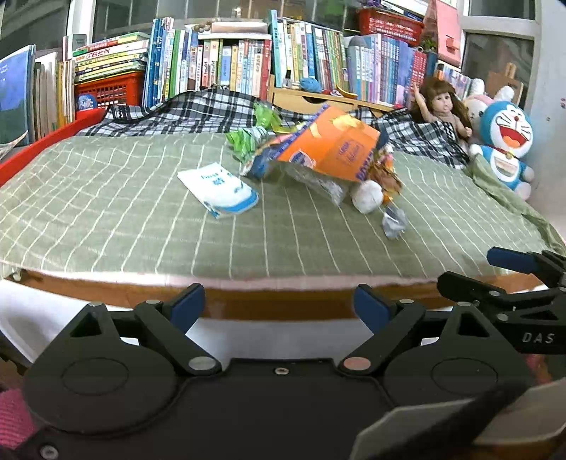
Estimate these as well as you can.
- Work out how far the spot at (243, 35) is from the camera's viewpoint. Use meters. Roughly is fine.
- 0.59m
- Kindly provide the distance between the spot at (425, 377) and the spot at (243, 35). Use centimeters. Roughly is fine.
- 78cm
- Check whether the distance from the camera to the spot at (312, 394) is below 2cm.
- no
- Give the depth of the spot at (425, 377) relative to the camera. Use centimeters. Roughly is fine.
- 5cm
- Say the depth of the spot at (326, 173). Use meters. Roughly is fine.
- 0.27m
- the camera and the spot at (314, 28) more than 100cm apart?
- no
